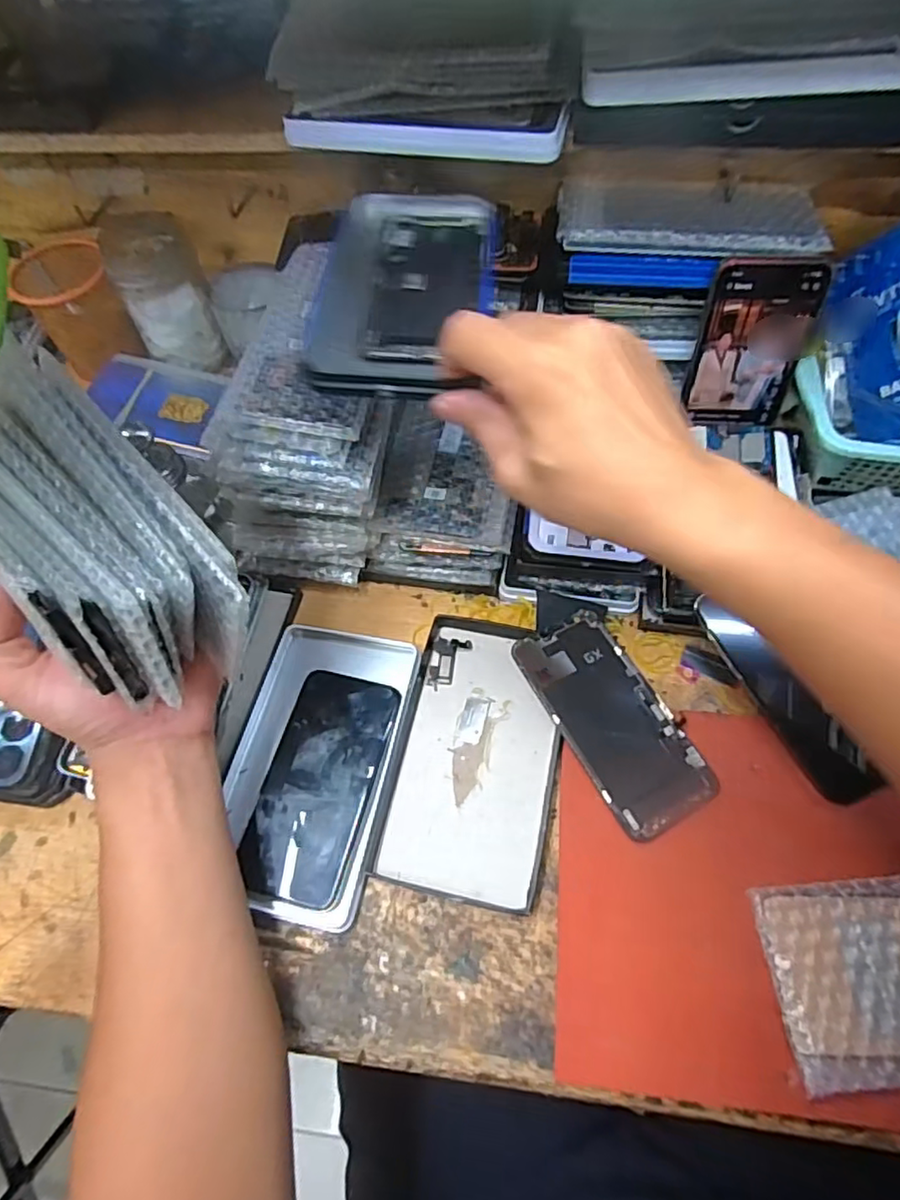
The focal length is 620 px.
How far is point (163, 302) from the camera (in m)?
0.54
